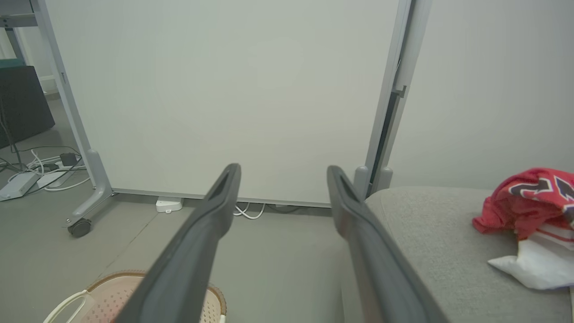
Between pixel x=72, y=143 and the jersey at x=524, y=197, the distance is 208.8 centimeters.
Between pixel x=440, y=123 and pixel x=270, y=77, the distance is 52.5 centimeters.
Between pixel x=520, y=260 and pixel x=143, y=150, the distance is 93.8 centimeters.
